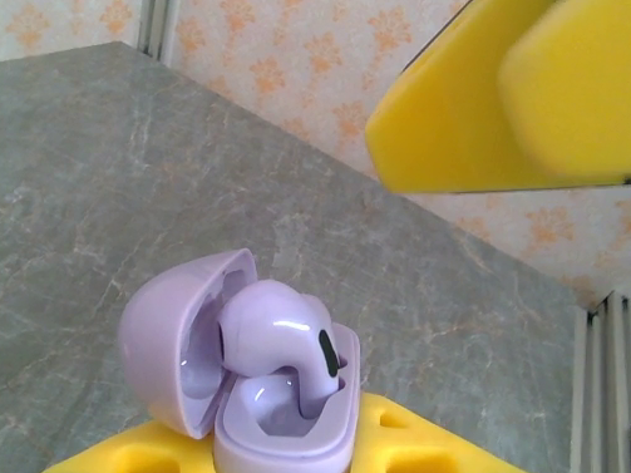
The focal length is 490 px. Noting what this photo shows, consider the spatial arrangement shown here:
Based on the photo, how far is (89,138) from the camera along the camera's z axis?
0.498m

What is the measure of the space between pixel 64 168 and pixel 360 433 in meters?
0.455

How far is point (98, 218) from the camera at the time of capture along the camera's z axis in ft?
1.352

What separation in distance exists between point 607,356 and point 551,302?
74mm

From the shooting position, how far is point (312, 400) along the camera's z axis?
0.077 metres

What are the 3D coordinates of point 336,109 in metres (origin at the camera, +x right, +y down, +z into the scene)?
(0.028, -0.174, 0.685)

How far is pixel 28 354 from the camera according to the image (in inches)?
11.69

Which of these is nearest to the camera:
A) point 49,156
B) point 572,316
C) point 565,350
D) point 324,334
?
point 324,334

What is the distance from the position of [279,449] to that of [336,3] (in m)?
0.648

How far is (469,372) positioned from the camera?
0.427 metres

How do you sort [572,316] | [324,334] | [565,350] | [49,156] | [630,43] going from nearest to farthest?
[630,43]
[324,334]
[49,156]
[565,350]
[572,316]

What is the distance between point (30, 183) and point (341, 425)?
0.437 metres

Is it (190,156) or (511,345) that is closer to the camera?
(511,345)

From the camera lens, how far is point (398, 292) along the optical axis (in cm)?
47.8

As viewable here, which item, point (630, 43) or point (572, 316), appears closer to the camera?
point (630, 43)

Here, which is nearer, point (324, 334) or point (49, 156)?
point (324, 334)

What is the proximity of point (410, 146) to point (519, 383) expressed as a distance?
406 millimetres

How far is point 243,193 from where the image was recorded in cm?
51.7

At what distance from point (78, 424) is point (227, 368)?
0.826ft

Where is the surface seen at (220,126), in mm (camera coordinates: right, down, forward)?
(-120, -138, 614)

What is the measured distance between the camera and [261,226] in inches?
19.07

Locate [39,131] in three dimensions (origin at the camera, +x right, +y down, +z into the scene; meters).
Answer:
(-0.279, -0.107, 0.479)

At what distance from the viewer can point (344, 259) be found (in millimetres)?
490
